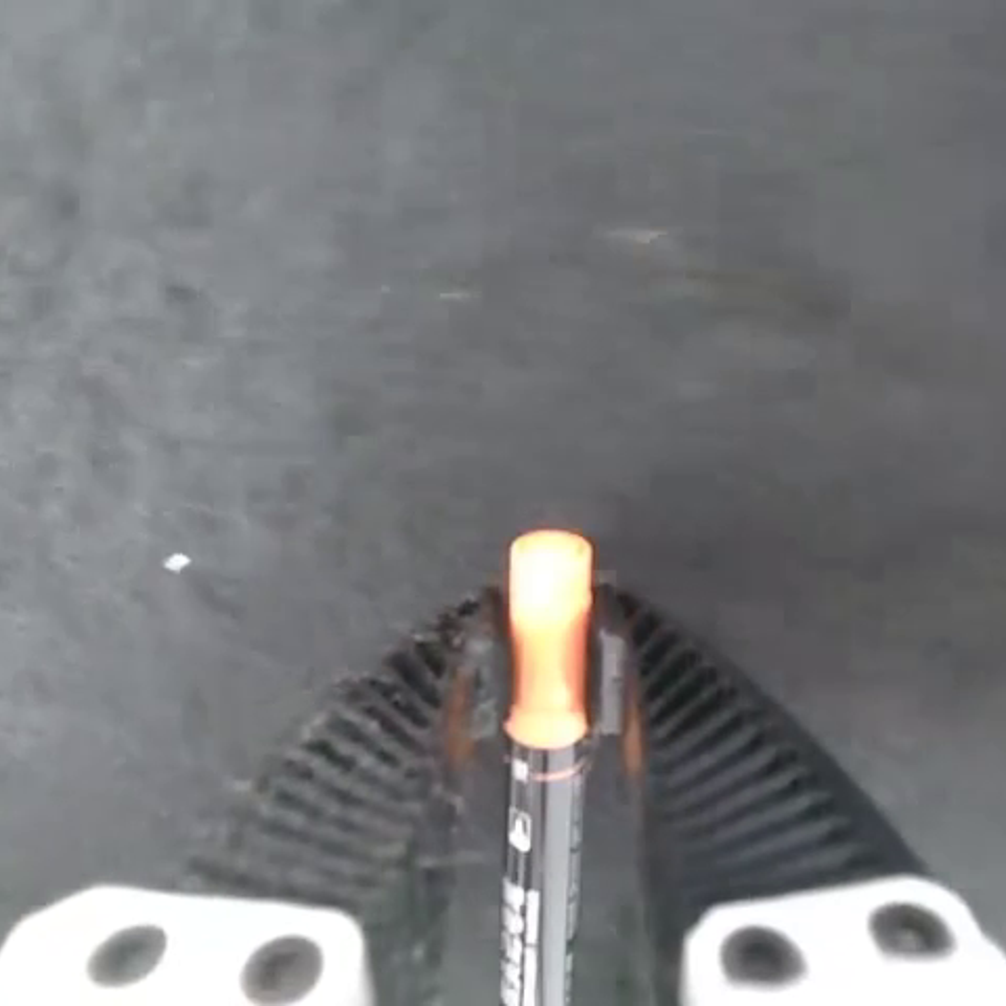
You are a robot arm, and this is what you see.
1. How long is the orange cap at column 550, row 631 at its longest point, in centimeters?
3.0
2. Does a 3 centimeters opening suffice to grasp the orange cap at column 550, row 631 across its width?
Yep.
